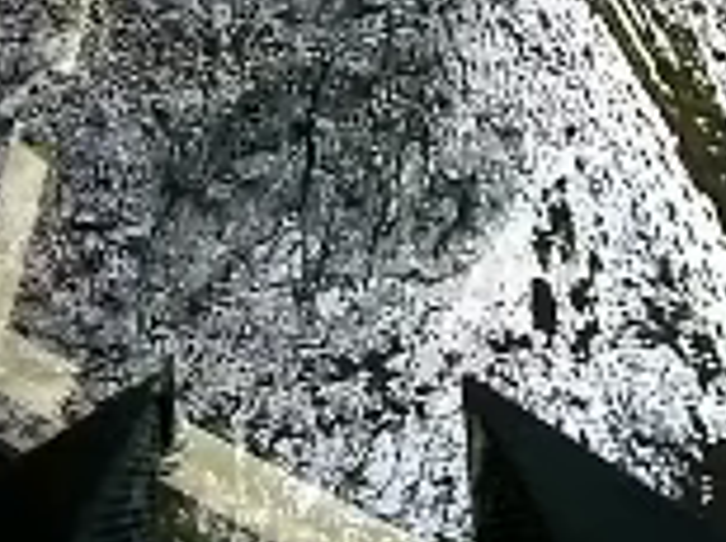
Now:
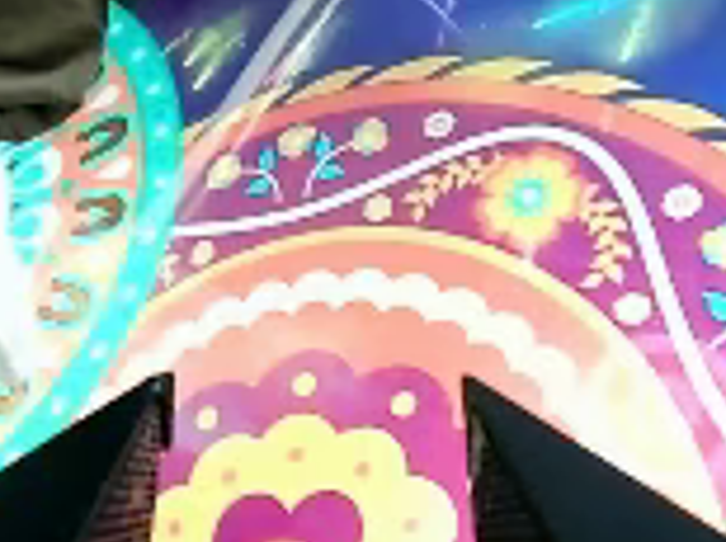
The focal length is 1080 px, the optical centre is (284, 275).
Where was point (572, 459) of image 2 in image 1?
on the gripper
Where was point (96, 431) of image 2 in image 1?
on the gripper
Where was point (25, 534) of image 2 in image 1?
on the gripper
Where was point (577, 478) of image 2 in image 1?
on the gripper
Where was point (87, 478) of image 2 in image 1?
on the gripper
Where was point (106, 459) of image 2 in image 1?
on the gripper
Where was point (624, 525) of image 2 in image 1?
on the gripper
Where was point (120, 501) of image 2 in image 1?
on the gripper
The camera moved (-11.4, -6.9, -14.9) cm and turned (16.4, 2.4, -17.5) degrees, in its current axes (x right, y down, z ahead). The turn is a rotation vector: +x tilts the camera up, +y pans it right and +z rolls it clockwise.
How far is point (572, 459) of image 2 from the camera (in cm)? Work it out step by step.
In image 1: it moves with the camera, so can't triangulate
Depth by eye ~ 13.4 cm
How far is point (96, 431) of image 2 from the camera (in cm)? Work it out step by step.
In image 1: it moves with the camera, so can't triangulate
Depth by eye ~ 14.5 cm
